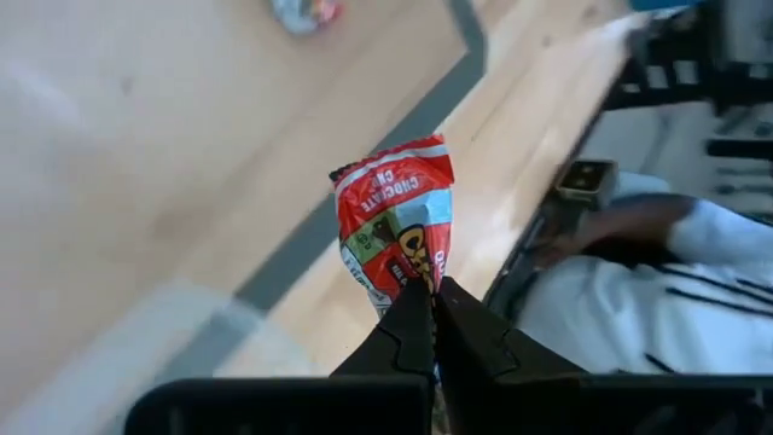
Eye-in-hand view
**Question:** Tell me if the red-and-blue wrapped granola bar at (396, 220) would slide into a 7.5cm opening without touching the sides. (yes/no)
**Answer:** yes

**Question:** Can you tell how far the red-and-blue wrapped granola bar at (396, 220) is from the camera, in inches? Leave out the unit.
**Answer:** 4.1

